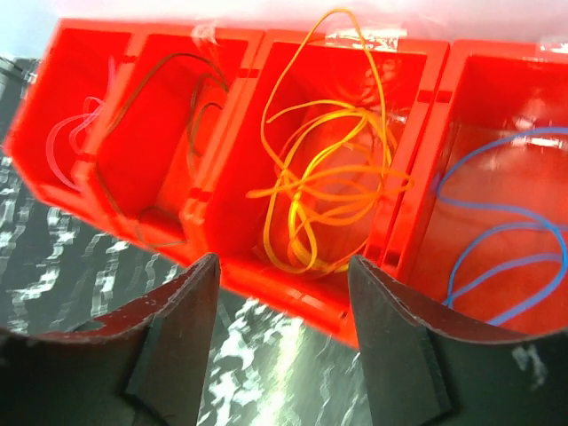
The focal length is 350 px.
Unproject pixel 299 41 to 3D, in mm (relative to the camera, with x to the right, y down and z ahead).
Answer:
(8, -114, 225)

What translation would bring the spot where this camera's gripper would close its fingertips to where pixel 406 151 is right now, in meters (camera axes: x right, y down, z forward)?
(0.065, -0.054, 0.033)

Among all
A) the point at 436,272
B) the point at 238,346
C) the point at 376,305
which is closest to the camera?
the point at 376,305

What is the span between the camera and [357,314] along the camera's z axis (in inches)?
5.18

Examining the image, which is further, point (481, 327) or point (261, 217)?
point (261, 217)

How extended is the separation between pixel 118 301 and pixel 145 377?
30.0 centimetres

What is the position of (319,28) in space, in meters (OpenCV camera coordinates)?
(0.021, -0.123, 0.225)

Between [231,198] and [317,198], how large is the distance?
0.073m

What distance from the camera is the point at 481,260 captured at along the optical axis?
0.731 feet

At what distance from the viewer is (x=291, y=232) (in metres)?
0.251

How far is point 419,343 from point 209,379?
25.2 cm

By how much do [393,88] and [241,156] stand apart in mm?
110

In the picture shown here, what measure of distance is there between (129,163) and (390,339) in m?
0.278

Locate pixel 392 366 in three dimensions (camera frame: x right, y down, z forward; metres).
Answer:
(0.027, 0.038, 0.088)

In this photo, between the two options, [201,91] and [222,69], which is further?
[201,91]

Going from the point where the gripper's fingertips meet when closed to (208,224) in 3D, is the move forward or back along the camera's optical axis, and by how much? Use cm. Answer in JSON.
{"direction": "forward", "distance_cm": 7.6}

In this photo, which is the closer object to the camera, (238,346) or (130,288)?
(238,346)

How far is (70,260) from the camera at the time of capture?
37.2 centimetres

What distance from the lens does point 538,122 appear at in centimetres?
21.3

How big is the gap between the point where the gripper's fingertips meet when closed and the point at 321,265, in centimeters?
10.9

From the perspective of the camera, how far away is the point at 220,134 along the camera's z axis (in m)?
0.231

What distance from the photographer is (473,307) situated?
0.717 ft

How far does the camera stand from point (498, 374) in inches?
1.96

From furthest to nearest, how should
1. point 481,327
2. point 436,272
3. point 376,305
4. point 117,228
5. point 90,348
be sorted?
point 117,228 > point 436,272 > point 376,305 > point 481,327 > point 90,348

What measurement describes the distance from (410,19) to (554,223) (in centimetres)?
15.3

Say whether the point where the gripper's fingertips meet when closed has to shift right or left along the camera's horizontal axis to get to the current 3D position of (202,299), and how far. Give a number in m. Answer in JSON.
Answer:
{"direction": "left", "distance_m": 0.027}

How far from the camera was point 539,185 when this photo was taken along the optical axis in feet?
0.723
